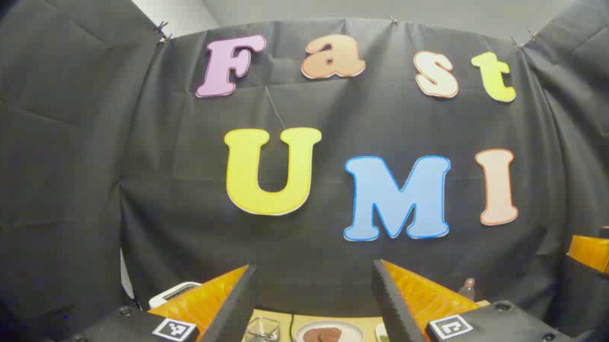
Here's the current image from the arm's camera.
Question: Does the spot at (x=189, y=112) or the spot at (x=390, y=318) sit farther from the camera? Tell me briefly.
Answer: The spot at (x=189, y=112) is further away.

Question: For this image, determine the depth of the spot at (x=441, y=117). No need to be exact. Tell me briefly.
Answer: 0.77 m, roughly.

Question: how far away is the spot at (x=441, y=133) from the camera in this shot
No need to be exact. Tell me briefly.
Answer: Somewhere near 0.76 m.

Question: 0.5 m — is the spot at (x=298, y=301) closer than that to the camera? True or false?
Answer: False.

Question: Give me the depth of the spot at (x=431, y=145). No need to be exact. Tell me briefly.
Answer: It's roughly 0.76 m from the lens.

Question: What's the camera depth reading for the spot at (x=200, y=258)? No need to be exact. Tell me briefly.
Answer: Depth: 0.80 m.

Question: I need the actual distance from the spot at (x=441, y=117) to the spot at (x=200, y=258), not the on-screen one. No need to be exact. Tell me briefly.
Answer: I get 1.08 m.

